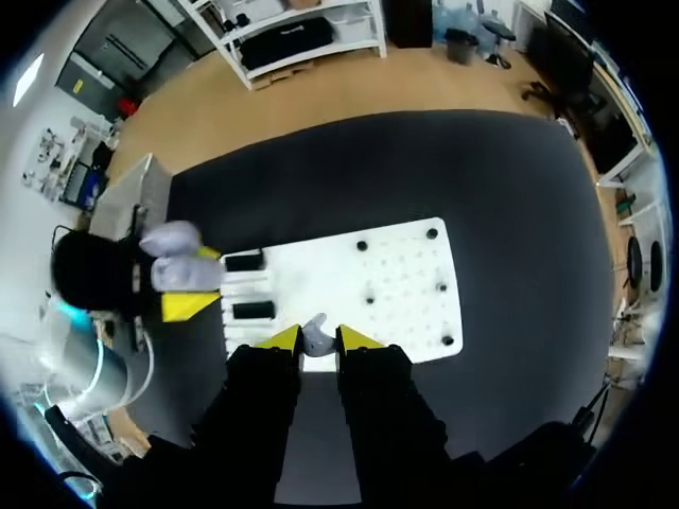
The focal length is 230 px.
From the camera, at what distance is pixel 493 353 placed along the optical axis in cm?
19.1

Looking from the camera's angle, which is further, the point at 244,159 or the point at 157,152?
the point at 157,152

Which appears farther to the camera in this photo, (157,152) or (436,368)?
(157,152)

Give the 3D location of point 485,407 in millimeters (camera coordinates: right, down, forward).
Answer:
(202, 205, 175)

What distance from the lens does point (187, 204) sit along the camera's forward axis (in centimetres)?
35.2

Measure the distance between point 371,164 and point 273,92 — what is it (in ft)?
5.390

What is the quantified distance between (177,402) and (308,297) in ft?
1.163

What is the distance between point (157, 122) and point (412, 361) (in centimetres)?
328.8

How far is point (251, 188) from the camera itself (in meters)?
0.317

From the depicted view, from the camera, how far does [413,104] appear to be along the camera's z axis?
1102mm

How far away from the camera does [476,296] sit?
0.697 ft

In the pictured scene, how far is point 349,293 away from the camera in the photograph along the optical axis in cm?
24.5

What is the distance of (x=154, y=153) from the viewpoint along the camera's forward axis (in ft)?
5.615

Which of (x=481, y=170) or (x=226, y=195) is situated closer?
(x=481, y=170)

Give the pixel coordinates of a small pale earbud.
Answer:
(315, 337)

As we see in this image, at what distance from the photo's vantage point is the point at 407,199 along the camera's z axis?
256mm

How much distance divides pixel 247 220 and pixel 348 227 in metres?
0.145

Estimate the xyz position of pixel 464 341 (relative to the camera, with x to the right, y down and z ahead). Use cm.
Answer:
(15.7, 10.9, 20.6)
